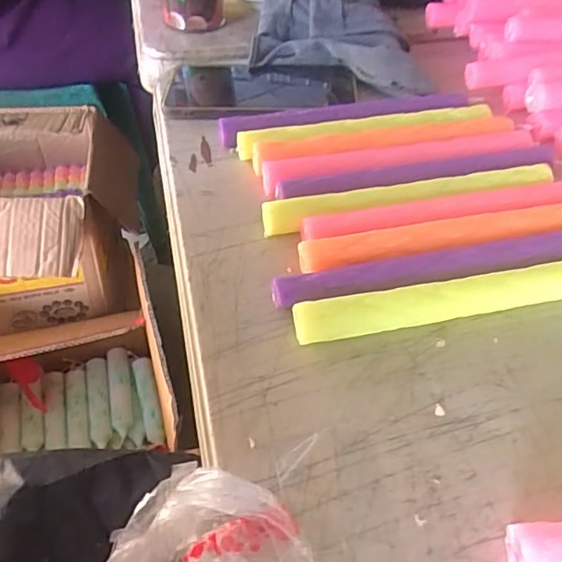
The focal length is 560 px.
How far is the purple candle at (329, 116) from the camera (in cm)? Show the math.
Endpoints: (220, 134), (468, 98)
True span ≈ 19.5 cm
Span in the image = sqrt((468 - 220)^2 + (134 - 98)^2) = 251 px
Depth = focal length * true span / span in the image = 560 * 19.5 / 251 = 43.5 cm
